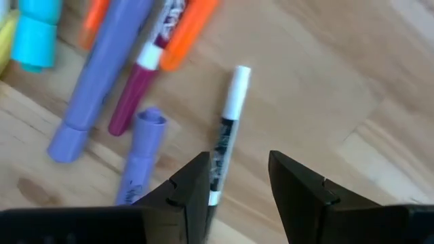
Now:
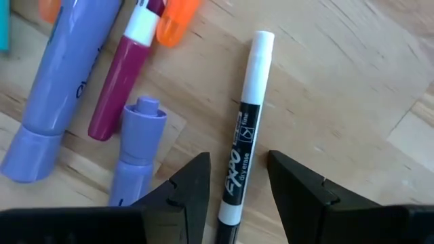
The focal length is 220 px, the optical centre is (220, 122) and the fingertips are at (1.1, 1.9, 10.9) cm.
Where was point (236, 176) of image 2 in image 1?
[216, 170]
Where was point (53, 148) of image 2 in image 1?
[83, 139]
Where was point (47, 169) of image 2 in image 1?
[78, 154]
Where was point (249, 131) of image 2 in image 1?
[227, 138]
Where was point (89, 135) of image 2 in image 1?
[109, 131]
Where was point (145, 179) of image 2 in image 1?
[148, 168]
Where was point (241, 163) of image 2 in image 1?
[220, 161]
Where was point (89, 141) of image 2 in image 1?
[108, 134]
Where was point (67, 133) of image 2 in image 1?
[93, 128]
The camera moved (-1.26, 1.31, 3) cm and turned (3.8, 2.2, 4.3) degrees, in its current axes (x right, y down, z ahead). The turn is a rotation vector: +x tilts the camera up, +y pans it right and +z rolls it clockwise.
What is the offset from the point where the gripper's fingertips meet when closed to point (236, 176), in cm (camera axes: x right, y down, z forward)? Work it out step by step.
In image 1: (216, 170)
Lens distortion: small
Without the rotation = (216, 170) rotated by (-3.8, -2.2, -4.3) degrees = (212, 186)
Shift in x = 212 - 236 = -24 px
Pixels from centre = 212 - 220 = -8 px
Depth = (focal length · move right - pixels from centre · move ahead) / shift = (220 · (-1.26) - (-8) · 3) / (-24) = (-277.2 - (-24)) / (-24) = -253.2 / (-24) = 10.5 cm
Right of the camera = (x - centre x) · depth / focal length = (236 - 220) · 10.5 / 220 = 0.8 cm
Down from the camera = (y - centre y) · depth / focal length = (176 - 122) · 10.5 / 220 = 2.6 cm
Offset = (right, down, depth) - fingertips = (0.8, 2.6, 10.5) - (1.1, 1.9, 10.9) = (-0.3, 0.7, -0.4) cm
Between the fingers? yes
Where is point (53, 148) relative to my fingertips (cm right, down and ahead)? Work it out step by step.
In image 1: (83, 139)
Lens distortion: small
Without the rotation = (83, 139) rotated by (-3.8, -2.2, -4.3) degrees = (72, 165)
Shift in x = 72 - 53 = 19 px
Pixels from centre = 72 - 220 = -148 px
Depth = (focal length · move right - pixels from centre · move ahead) / shift = (220 · (-1.26) - (-148) · 3) / 19 = (-277.2 - (-444)) / 19 = 166.8 / 19 = 8.8 cm
Right of the camera = (x - centre x) · depth / focal length = (53 - 220) · 8.8 / 220 = -6.7 cm
Down from the camera = (y - centre y) · depth / focal length = (148 - 122) · 8.8 / 220 = 1.0 cm
Offset = (right, down, depth) - fingertips = (-6.7, 1.0, 8.8) - (1.1, 1.9, 10.9) = (-7.8, -0.9, -2.1) cm
Between the fingers? no
